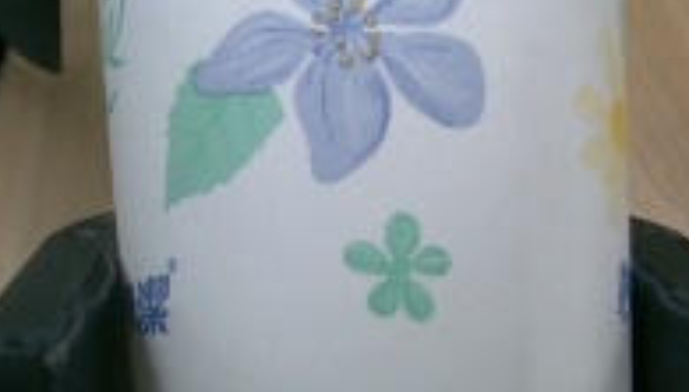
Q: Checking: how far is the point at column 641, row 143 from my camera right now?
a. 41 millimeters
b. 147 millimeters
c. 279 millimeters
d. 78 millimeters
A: c
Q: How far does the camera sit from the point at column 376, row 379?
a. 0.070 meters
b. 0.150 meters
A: a
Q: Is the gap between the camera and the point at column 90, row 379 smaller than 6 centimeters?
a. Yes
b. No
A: b
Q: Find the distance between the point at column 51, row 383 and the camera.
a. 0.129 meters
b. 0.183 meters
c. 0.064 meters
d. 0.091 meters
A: c
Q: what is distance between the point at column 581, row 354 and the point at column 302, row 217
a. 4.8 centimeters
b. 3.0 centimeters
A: b
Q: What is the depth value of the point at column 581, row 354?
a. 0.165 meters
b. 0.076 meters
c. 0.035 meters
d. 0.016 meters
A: b
